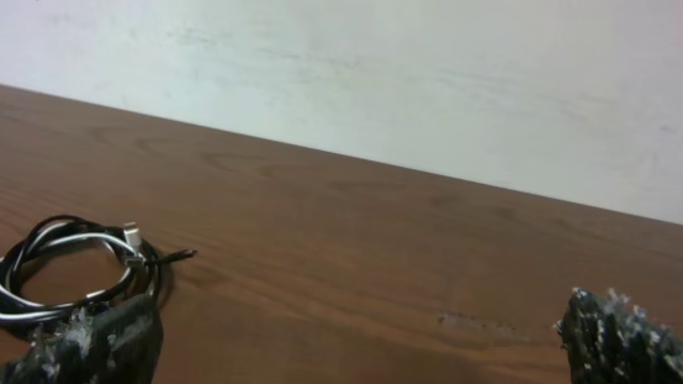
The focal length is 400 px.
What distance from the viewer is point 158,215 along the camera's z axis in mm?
447

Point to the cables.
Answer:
[69,268]

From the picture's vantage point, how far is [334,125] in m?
0.631

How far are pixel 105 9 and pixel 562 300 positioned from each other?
0.761 metres

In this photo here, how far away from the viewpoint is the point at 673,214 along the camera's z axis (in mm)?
559

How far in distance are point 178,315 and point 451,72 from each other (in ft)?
1.485

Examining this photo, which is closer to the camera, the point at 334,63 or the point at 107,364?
the point at 107,364

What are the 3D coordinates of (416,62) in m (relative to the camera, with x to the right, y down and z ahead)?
(0.106, -0.182, 0.560)

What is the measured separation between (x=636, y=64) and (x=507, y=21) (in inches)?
6.78

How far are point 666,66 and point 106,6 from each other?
0.808 m

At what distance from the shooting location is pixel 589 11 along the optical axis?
483 millimetres

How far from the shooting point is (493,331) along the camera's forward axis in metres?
0.345

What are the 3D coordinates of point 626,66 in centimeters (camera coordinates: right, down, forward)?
(36.6, -16.1, 49.7)

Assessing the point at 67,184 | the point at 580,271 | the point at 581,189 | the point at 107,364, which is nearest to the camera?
the point at 107,364

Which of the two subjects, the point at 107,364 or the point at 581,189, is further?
the point at 581,189

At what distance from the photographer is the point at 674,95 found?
497 mm

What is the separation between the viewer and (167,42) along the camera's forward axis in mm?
642

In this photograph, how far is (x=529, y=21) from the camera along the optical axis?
1.653ft
